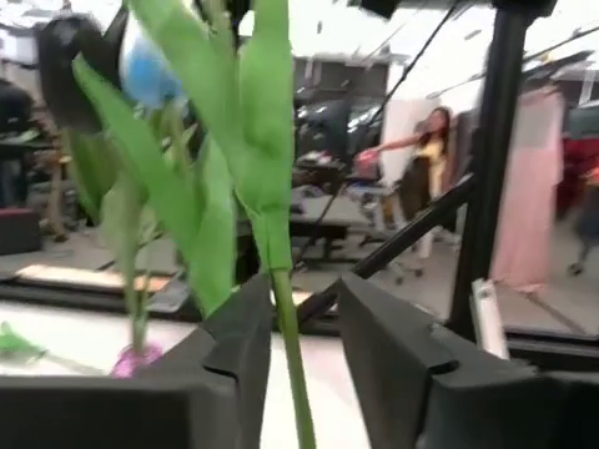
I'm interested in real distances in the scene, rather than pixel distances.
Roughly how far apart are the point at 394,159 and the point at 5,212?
3382mm

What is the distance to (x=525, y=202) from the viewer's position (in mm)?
3481

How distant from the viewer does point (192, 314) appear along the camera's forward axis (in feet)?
1.862

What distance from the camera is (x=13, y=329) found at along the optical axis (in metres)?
0.470

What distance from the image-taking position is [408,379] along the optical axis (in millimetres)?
65

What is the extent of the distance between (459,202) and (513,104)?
0.132 m

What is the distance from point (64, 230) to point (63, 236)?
6.4cm

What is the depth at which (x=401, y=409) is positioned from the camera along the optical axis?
0.224ft

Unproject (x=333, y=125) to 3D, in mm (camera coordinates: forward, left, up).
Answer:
(3524, -287, 852)

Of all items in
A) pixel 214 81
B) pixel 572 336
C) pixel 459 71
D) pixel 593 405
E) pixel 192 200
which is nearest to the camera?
pixel 593 405

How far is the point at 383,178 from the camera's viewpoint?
11.903 feet

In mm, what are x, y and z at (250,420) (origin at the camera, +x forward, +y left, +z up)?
(73, 9, -36)

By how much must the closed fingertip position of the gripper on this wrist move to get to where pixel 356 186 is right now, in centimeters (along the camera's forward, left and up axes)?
(357.3, -49.8, 35.9)

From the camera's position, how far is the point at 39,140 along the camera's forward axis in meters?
3.654

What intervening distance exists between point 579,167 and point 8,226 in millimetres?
5756

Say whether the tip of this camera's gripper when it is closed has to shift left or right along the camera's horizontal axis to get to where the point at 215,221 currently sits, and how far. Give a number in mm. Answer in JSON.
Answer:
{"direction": "left", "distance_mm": 31}

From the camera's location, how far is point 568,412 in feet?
0.119

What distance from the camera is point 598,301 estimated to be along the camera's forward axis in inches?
130.22

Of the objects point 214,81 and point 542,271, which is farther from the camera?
point 542,271

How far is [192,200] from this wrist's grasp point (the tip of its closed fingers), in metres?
0.061

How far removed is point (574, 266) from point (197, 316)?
4.637 metres

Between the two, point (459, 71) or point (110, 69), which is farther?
point (459, 71)

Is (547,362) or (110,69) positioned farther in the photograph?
(547,362)

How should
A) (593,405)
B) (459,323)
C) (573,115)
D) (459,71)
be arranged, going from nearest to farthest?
(593,405) → (459,323) → (459,71) → (573,115)

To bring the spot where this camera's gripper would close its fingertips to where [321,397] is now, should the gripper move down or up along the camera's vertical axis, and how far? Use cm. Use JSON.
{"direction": "down", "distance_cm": 16.2}

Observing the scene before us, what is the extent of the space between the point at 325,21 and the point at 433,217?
451.3 cm

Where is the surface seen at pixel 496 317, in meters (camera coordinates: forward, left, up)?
(0.521, -0.243, -0.116)
